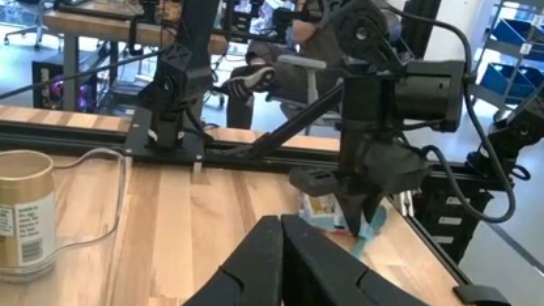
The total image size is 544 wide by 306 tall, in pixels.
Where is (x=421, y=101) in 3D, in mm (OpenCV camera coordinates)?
(157, -54, 457)

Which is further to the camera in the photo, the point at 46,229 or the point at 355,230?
the point at 355,230

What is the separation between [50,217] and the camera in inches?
15.03

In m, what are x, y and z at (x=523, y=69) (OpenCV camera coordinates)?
(2.271, -0.751, 3.956)

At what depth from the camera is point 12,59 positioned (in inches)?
147.48

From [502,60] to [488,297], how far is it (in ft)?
13.545

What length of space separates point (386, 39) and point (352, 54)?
0.038 metres

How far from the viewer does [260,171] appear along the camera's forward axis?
0.706 metres

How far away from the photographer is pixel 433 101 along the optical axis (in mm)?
452

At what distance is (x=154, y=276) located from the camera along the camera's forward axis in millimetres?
433

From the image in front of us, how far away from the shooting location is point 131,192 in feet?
1.879

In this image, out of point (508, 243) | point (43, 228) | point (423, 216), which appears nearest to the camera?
point (43, 228)

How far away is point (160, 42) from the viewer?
167.4 centimetres

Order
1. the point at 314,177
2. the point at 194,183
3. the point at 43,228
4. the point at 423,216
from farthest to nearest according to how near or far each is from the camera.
the point at 423,216 → the point at 194,183 → the point at 314,177 → the point at 43,228

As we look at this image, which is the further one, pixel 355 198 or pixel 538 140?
pixel 538 140

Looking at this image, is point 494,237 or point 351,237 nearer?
point 351,237

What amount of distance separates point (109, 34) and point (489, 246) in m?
2.156

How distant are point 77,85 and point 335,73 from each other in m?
1.194

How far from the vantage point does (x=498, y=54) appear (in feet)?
13.255

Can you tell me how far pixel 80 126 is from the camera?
0.741 meters

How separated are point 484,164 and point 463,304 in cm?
39.4

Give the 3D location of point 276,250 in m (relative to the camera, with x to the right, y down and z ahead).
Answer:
(0.001, 0.019, 0.083)

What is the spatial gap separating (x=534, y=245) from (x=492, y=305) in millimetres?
2246
